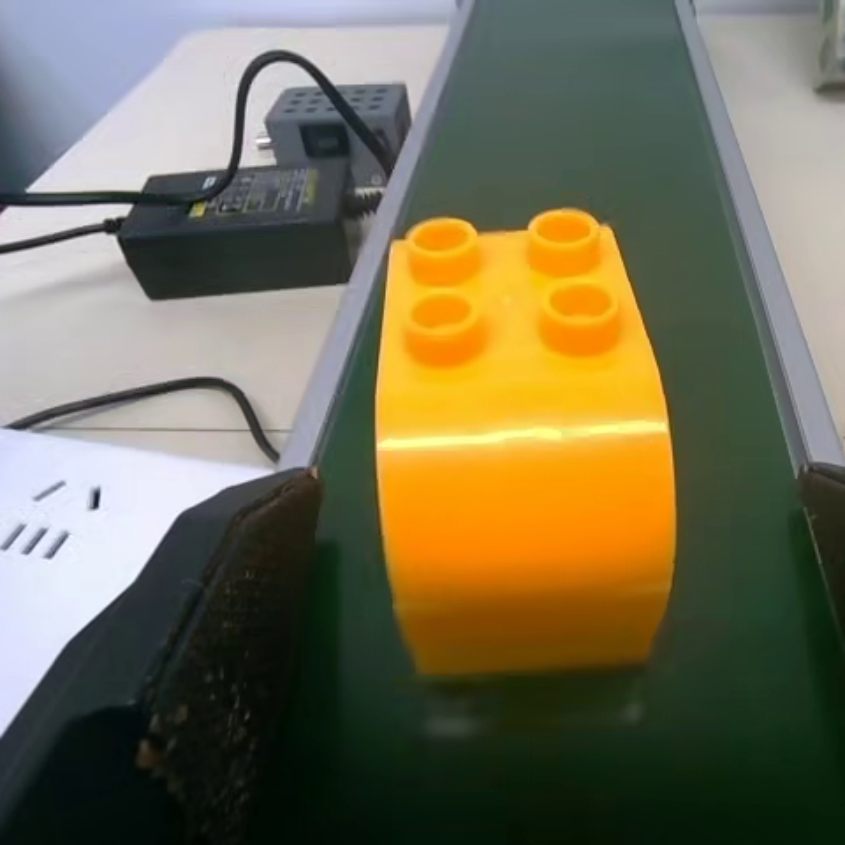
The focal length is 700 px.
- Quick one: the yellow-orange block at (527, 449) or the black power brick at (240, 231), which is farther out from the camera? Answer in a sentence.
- Between the black power brick at (240, 231) and the yellow-orange block at (527, 449), the one lying at greater depth is the black power brick.
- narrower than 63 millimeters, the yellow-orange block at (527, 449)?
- Yep
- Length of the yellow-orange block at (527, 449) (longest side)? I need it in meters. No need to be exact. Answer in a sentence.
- Along its longest axis, the yellow-orange block at (527, 449) measures 0.06 meters.
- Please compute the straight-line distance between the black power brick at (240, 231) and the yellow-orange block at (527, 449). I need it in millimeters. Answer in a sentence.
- The 3D distance between the black power brick at (240, 231) and the yellow-orange block at (527, 449) comes to 223 millimeters.
